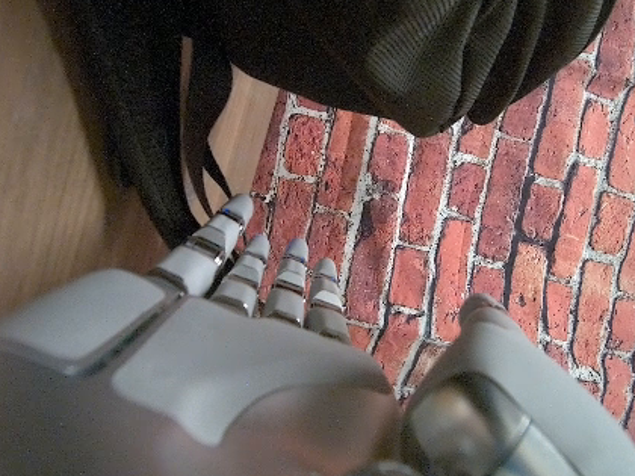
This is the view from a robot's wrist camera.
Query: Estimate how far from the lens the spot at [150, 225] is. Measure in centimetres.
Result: about 22.0 cm
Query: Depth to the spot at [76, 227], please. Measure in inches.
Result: about 5.9 in
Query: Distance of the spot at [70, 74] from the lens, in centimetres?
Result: about 12.1 cm
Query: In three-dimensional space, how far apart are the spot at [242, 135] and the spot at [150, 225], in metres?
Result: about 0.185 m
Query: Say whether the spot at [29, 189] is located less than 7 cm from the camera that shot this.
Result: nope
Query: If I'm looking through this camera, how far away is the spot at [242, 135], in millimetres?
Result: about 375 mm
